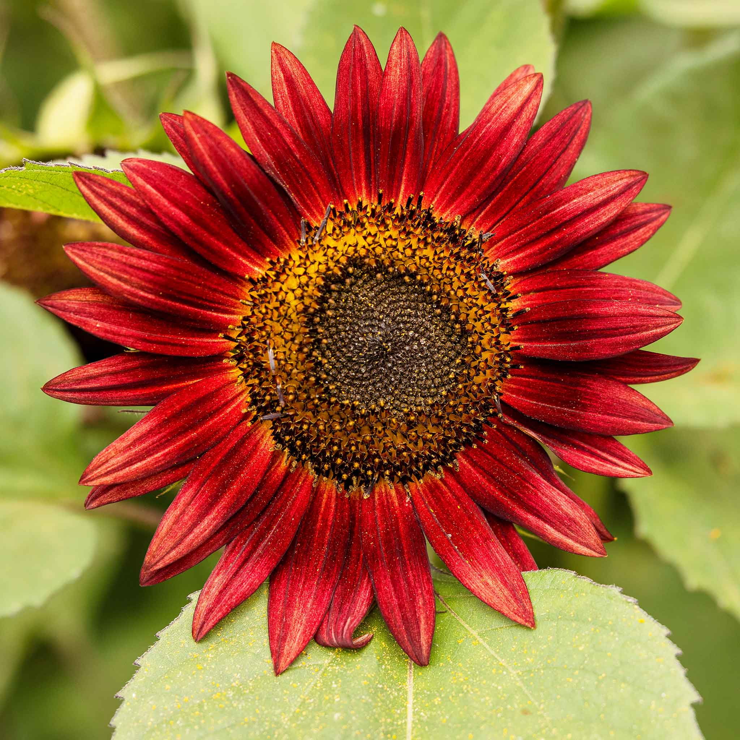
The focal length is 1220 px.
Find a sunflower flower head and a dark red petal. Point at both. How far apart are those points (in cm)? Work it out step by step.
Sunflower flower head: pixel (369, 343), depth ≈ 26.1 cm
Dark red petal: pixel (307, 576), depth ≈ 24.9 cm
Difference in the image plane ≈ 5.0 cm
Depth difference = 26.1 − 24.9 = 1.2 cm
Distance = √(difference in the image plane² + depth difference²) = √(5.0² + 1.2²) = 5.1 cm
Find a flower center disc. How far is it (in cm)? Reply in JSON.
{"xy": [377, 343], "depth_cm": 26.1}
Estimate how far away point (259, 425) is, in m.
0.262
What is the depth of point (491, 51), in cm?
28.0
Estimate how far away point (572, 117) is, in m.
0.244
